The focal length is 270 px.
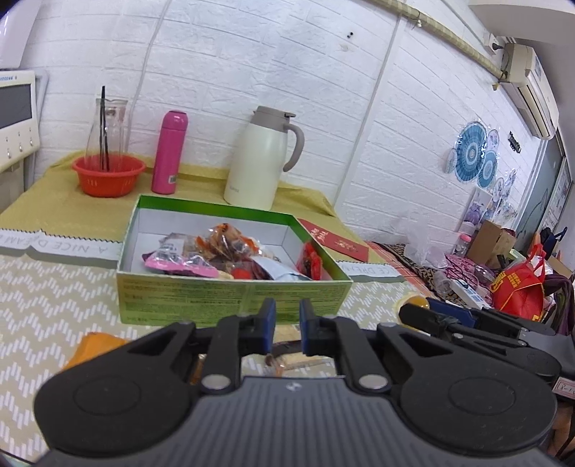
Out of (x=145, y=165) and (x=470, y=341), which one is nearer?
(x=470, y=341)

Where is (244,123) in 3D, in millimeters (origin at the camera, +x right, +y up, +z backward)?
(-143, 317, -681)

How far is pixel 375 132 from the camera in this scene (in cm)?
84.1

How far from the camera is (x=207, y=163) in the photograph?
0.696 m

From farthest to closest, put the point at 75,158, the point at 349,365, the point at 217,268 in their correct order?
1. the point at 75,158
2. the point at 217,268
3. the point at 349,365

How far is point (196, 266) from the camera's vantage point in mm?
279

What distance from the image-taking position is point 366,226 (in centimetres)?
103.0

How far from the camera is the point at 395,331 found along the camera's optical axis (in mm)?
88

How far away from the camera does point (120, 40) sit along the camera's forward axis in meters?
0.424

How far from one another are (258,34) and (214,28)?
4.78 inches

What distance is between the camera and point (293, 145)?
77.2cm

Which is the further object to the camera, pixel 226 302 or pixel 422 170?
pixel 422 170

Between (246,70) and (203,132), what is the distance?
205 mm

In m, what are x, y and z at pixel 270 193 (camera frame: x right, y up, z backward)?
(-0.067, 0.117, -0.691)

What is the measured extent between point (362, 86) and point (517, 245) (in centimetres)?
229.3

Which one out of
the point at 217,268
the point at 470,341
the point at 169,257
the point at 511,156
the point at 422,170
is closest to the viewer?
the point at 470,341

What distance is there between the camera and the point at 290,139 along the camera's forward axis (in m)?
0.757

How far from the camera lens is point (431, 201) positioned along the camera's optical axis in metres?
1.117

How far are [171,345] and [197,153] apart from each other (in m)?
0.694

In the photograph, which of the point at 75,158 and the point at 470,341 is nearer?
the point at 470,341

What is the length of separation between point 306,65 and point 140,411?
81.6cm

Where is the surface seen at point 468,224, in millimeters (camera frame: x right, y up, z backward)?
(1012, 84, -1337)

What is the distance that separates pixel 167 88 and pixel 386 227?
0.948 m
